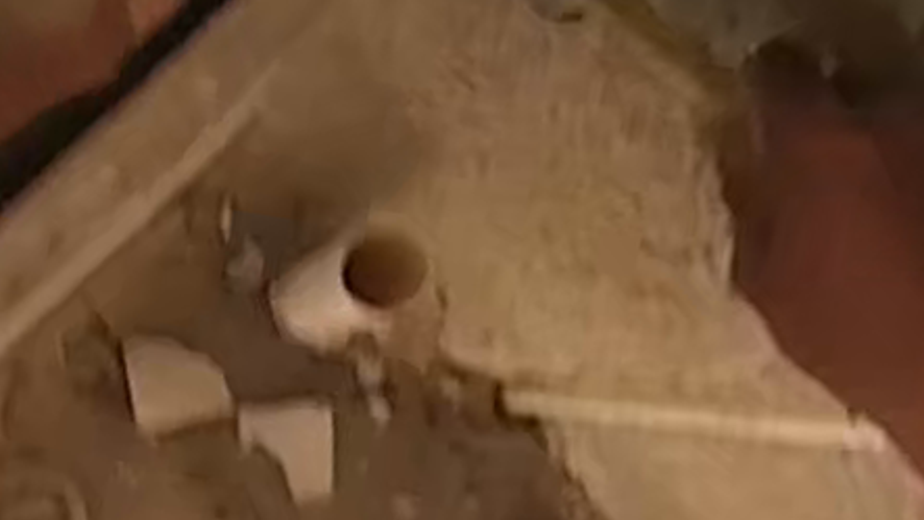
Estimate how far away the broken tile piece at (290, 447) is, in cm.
125.1
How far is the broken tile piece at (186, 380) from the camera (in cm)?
123.8
